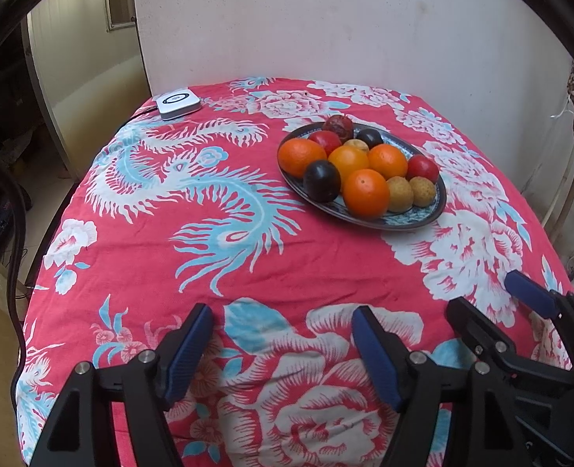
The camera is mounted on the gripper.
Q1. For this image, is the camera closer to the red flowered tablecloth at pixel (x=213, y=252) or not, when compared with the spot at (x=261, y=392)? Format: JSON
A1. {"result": false}

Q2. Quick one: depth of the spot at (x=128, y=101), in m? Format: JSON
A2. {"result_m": 1.367}

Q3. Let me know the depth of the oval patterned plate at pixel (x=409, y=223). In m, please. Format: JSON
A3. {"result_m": 0.149}

